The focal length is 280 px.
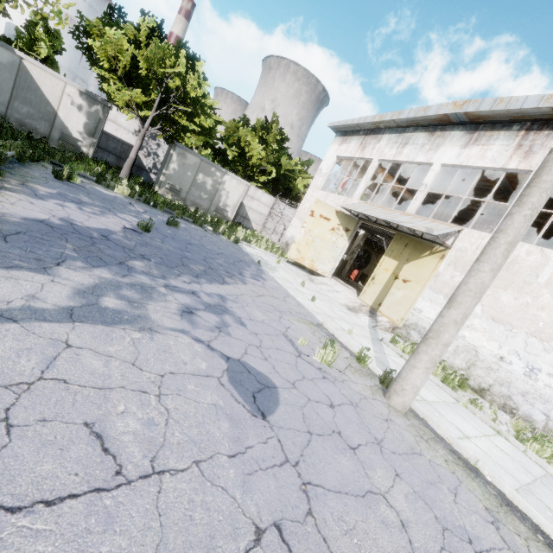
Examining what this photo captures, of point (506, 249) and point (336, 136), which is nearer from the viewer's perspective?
point (506, 249)

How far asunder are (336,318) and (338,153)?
14.3m

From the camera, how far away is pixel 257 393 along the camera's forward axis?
12.1 ft

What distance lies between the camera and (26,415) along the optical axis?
2088 millimetres

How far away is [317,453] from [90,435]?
233cm

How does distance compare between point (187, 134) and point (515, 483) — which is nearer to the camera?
point (515, 483)

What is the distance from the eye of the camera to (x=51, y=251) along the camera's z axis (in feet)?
15.0

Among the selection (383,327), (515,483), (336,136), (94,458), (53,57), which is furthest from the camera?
(53,57)

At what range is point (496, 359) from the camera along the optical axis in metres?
9.45

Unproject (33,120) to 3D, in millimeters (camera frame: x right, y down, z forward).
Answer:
(-12144, -7787, 13805)

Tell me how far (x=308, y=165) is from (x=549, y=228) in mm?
20599

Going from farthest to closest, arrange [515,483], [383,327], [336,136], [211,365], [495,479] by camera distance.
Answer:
[336,136] > [383,327] > [515,483] > [495,479] > [211,365]

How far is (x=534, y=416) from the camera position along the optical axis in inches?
329

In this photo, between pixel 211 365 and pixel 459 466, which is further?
pixel 459 466

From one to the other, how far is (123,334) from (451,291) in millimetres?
11847

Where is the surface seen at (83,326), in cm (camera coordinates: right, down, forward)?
(-229, 59, 328)

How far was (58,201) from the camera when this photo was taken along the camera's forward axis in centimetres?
705

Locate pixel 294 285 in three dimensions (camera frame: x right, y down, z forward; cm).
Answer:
(76, 39, 1184)

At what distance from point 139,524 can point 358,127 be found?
21315 mm

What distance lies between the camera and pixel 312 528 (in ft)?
7.69

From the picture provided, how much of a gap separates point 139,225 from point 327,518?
8.12 metres

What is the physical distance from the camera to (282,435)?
320cm

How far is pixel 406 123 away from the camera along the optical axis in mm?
15430
